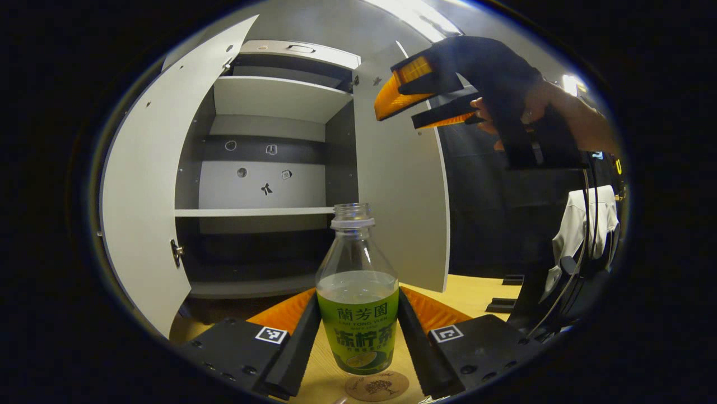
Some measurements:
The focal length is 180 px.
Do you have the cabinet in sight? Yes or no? yes
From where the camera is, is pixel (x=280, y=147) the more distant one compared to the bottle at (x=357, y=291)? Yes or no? yes
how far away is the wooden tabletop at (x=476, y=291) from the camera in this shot 41.1 cm
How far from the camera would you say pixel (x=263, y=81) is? 36.6 cm
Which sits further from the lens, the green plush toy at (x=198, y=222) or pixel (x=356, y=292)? I can't answer that: there isn't a green plush toy in the photo.
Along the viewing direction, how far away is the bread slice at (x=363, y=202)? I can't answer that: there isn't a bread slice in the photo.
